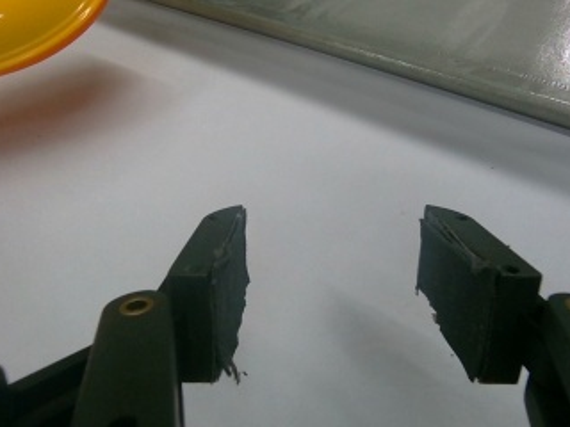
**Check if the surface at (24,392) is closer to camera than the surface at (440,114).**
yes

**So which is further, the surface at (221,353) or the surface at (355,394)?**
surface at (355,394)

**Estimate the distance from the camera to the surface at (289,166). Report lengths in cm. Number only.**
18.4

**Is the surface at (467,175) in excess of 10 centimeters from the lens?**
yes

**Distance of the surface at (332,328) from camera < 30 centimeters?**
yes

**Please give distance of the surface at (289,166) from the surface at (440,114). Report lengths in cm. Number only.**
8.3

